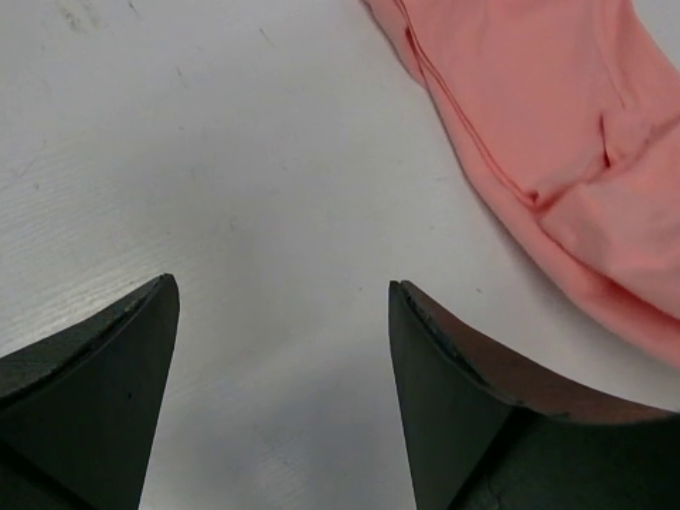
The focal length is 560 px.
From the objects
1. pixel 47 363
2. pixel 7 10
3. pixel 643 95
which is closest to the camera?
pixel 47 363

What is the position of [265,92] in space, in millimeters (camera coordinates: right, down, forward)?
(-48, -106, 354)

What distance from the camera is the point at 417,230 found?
0.36 metres

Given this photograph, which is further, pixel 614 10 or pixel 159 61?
pixel 614 10

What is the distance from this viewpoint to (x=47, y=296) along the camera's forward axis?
0.30 m

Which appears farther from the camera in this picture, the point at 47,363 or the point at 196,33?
the point at 196,33

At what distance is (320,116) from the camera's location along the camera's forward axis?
36.1 centimetres

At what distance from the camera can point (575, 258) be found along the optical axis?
35.7cm

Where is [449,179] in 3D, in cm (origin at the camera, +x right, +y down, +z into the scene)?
(7.3, -5.1, 37.7)

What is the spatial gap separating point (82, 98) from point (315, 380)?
8.67 inches

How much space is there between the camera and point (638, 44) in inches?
15.88

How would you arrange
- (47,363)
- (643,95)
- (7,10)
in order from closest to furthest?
(47,363) < (7,10) < (643,95)

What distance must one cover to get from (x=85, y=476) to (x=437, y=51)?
0.35 metres

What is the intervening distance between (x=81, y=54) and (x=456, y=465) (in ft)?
1.10

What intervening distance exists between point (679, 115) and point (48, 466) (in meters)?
0.43

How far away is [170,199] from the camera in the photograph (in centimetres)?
32.6

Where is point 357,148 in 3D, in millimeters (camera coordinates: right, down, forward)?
(11, -70, 363)

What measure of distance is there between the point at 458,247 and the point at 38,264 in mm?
256

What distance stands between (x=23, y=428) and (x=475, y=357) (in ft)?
0.22

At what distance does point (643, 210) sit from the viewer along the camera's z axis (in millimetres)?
374

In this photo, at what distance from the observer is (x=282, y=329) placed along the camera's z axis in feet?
1.08

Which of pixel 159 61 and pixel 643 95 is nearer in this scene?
pixel 159 61

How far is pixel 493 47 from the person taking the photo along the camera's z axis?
374mm
